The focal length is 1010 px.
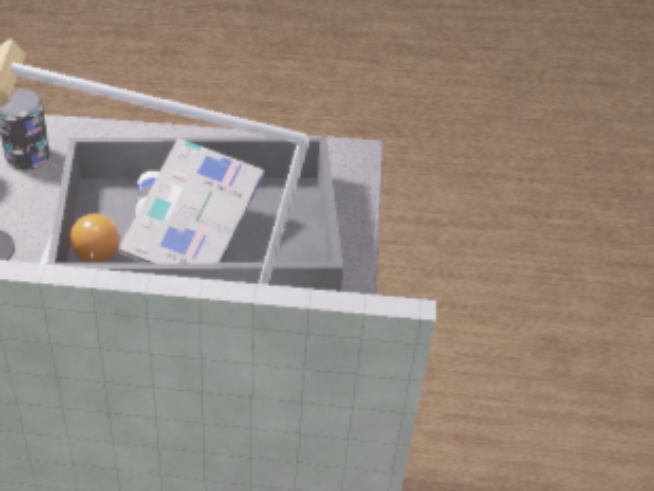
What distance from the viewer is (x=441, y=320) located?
2596 millimetres

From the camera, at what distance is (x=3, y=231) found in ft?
4.85

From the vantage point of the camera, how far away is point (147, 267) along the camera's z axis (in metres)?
1.33

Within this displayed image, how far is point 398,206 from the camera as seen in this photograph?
2931 millimetres

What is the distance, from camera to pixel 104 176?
158.5 cm

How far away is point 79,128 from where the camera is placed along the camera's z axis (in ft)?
5.55

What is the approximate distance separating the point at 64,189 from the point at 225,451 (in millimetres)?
723

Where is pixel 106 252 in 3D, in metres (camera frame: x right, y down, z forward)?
(-0.312, 0.010, 1.406)

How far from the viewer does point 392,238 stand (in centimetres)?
282.5

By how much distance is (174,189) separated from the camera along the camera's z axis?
1466 mm

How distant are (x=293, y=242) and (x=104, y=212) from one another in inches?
11.60

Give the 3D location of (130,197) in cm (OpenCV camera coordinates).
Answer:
(-30.7, -7.5, 155.5)

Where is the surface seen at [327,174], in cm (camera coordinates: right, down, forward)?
(-0.1, -10.5, 151.0)

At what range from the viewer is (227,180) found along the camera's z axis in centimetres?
148.1
